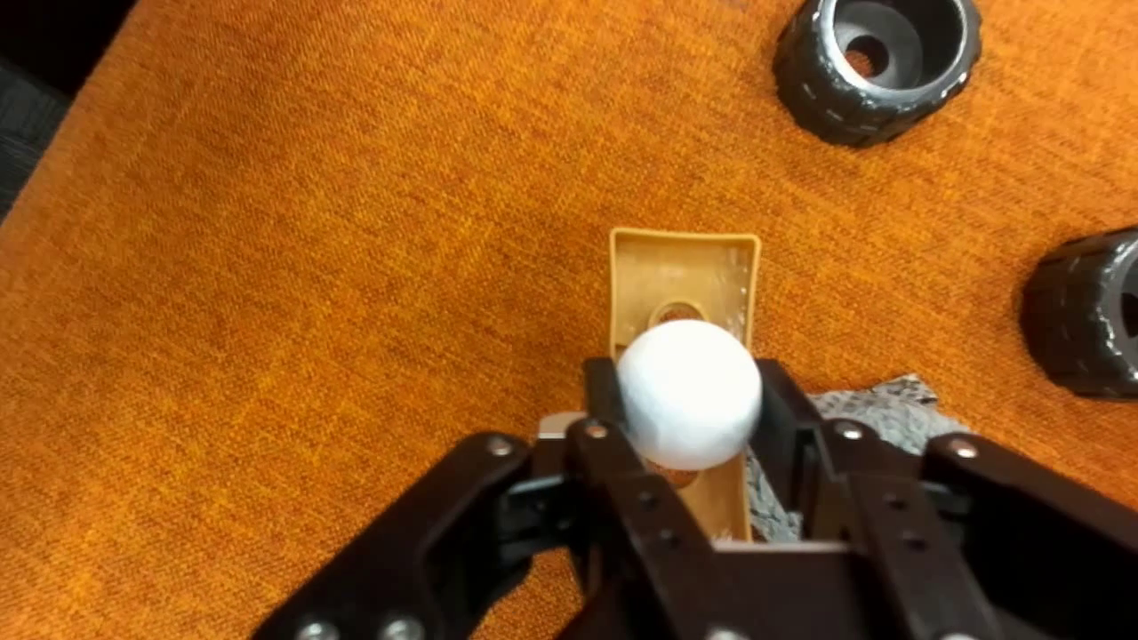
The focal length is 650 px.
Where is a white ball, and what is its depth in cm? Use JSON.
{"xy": [685, 367], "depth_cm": 15.0}
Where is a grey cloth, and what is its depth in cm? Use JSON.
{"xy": [894, 407], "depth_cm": 19.6}
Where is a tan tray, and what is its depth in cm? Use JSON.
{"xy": [685, 274], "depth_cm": 18.9}
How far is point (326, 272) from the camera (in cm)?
23.3
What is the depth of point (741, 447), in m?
0.151
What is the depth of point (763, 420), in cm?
15.8
